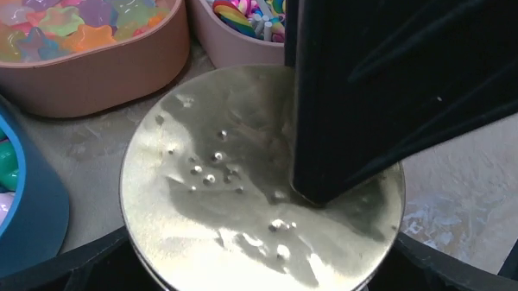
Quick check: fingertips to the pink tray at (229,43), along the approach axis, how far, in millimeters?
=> 68
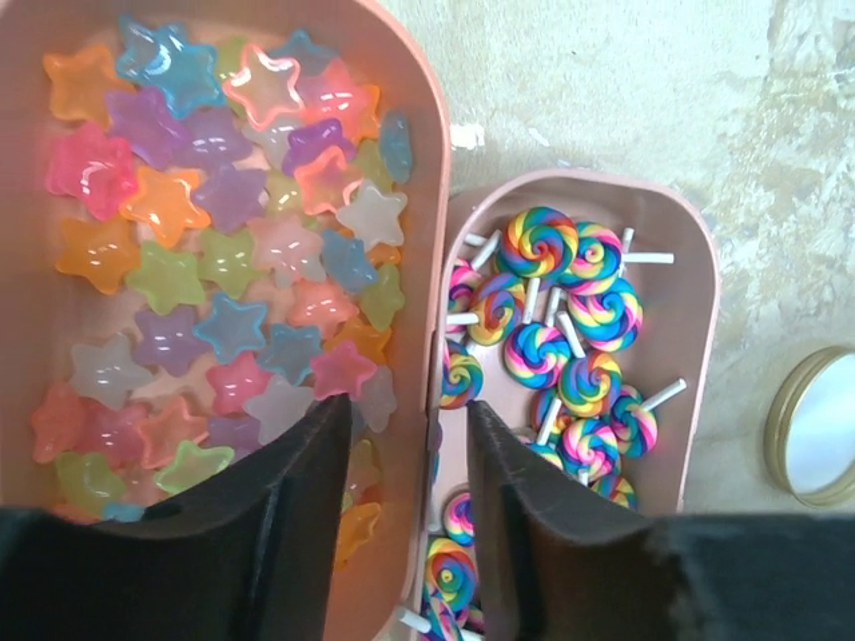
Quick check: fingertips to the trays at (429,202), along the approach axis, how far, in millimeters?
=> 38
